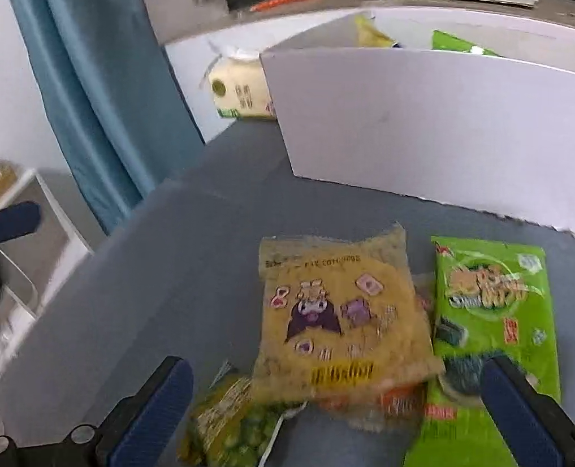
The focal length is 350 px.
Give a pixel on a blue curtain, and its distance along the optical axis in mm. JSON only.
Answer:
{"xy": [74, 39], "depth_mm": 457}

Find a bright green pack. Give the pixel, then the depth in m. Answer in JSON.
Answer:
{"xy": [492, 339], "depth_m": 0.143}

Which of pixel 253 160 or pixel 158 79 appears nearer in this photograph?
pixel 253 160

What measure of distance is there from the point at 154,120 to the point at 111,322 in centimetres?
50.7

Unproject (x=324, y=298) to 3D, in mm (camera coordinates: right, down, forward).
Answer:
(17, 30, 157)

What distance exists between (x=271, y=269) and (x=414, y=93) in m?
0.14

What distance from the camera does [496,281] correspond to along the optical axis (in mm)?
167

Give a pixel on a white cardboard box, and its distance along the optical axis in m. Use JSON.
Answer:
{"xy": [453, 135], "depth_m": 0.201}

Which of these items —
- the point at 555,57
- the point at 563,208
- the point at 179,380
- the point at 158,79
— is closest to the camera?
the point at 179,380

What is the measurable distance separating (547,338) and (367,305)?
97mm

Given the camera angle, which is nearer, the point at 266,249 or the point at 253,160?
the point at 266,249

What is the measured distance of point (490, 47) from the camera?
291mm

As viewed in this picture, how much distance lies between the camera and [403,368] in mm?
129

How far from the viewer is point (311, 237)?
0.25 metres

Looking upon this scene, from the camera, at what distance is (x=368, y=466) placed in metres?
0.13

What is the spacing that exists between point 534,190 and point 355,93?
139 mm

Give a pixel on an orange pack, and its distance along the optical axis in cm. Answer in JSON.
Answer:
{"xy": [390, 401], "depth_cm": 14.0}

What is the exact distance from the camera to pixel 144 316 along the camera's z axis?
237 mm

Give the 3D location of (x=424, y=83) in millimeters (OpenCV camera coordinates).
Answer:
(81, -94, 188)

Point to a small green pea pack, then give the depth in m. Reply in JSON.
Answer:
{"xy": [232, 435], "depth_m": 0.128}

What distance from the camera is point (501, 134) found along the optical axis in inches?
7.09

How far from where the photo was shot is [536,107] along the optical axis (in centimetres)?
15.4

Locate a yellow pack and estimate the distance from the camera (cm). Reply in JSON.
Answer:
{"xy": [340, 322], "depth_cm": 14.7}
